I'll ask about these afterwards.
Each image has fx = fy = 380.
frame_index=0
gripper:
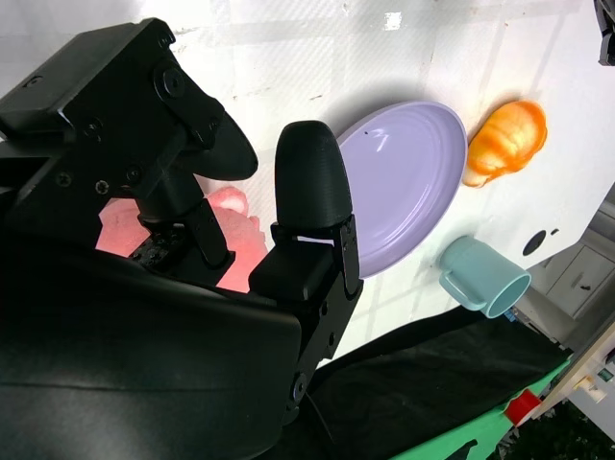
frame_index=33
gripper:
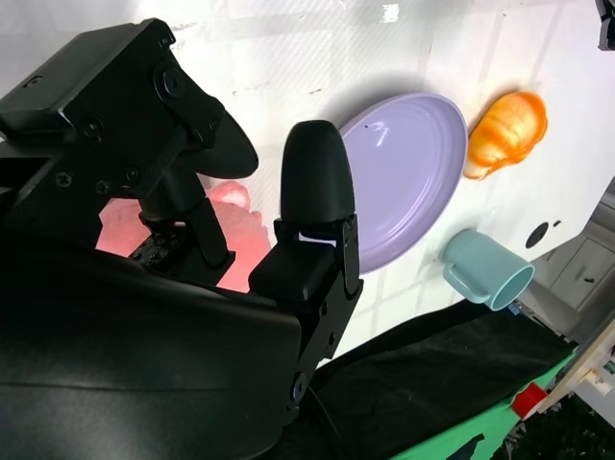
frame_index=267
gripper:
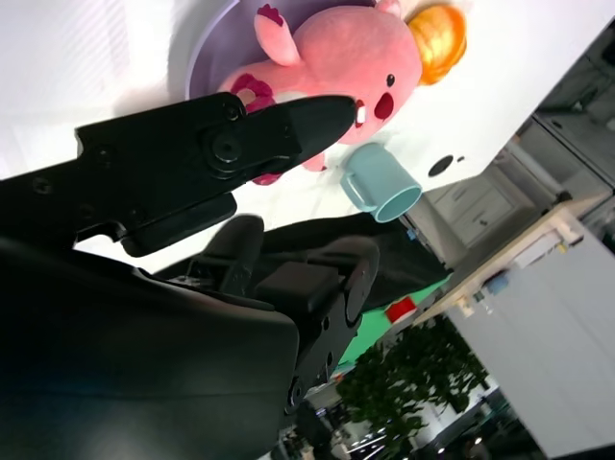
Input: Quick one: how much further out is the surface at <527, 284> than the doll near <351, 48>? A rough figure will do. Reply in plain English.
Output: 1.96 metres more distance.
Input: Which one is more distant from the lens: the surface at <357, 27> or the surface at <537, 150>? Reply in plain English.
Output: the surface at <537, 150>
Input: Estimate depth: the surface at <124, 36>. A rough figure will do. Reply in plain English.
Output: I'd say 0.27 metres.
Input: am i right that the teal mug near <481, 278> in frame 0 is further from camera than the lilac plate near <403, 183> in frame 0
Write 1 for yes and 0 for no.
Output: 1
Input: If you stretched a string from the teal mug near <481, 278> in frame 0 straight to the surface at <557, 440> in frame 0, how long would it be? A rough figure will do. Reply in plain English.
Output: The distance is about 4.84 metres.
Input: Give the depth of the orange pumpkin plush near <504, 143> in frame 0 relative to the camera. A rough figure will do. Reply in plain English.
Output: About 0.38 metres from the camera.
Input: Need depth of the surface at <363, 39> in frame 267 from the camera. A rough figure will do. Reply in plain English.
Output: Looks like 0.28 metres.
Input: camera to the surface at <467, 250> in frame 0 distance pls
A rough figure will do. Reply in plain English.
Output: Looks like 0.52 metres.
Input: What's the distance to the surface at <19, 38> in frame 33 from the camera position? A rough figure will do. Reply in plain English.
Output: It's roughly 0.18 metres from the lens.
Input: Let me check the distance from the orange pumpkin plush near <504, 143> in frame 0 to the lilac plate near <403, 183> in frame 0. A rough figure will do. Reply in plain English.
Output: Estimated: 0.11 metres.
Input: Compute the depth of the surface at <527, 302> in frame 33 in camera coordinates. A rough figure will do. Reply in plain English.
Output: That's 2.14 metres.
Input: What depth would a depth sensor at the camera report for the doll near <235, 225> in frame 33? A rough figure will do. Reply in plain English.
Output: Somewhere near 0.21 metres.
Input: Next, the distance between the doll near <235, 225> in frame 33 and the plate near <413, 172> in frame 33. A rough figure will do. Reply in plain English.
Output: Estimated: 0.24 metres.
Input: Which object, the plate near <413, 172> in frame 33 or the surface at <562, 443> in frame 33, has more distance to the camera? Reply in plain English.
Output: My answer is the surface at <562, 443> in frame 33.
